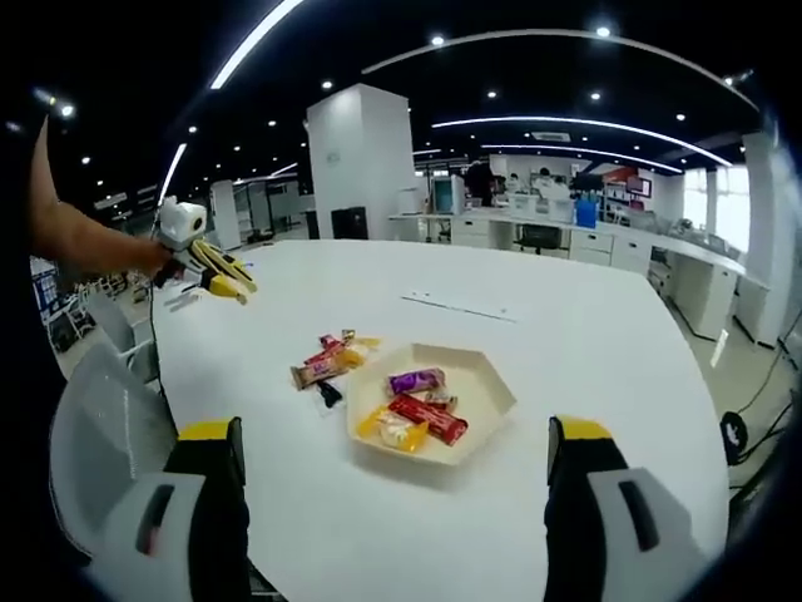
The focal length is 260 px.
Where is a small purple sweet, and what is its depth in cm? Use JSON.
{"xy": [427, 379], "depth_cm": 34.4}
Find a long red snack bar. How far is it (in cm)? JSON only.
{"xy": [446, 427], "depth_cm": 27.0}
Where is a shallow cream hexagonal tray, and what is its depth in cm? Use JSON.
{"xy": [474, 381], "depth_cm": 35.3}
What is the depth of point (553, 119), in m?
3.292
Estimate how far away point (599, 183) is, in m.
3.788
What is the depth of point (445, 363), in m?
0.389
